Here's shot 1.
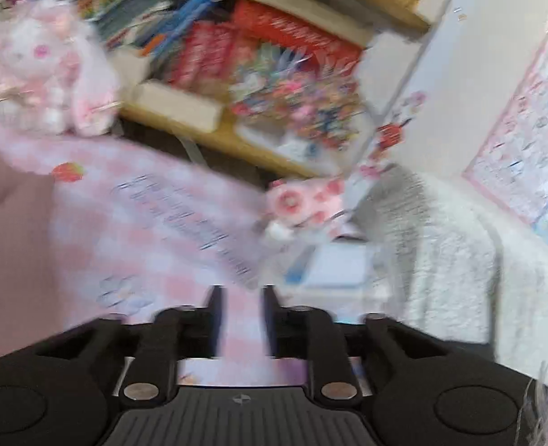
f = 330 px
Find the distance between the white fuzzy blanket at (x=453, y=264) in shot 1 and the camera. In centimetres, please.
68.9
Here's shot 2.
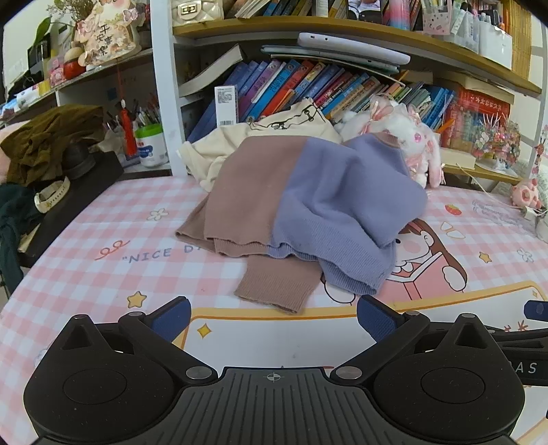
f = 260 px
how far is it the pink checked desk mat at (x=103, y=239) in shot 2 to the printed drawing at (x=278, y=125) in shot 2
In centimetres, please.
40.2
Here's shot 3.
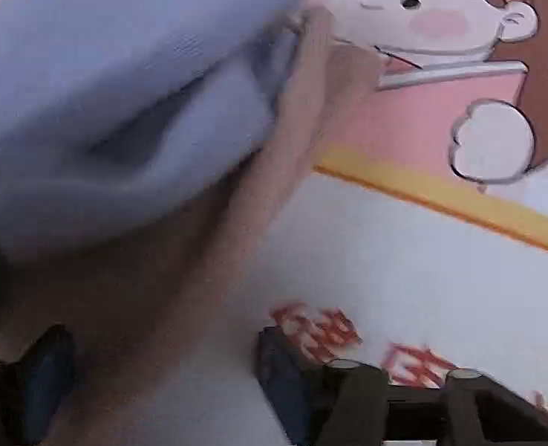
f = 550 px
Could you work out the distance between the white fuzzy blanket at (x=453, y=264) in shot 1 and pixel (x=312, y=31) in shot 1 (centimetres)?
57.2
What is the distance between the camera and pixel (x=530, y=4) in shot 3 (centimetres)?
25.3
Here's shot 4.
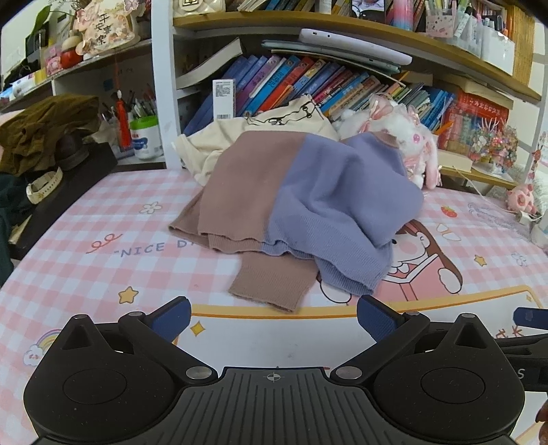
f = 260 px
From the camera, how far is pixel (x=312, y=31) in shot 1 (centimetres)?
44.8
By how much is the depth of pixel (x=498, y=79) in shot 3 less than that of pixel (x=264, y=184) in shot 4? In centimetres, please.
13.0
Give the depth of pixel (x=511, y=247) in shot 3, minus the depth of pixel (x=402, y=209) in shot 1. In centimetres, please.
-53.8
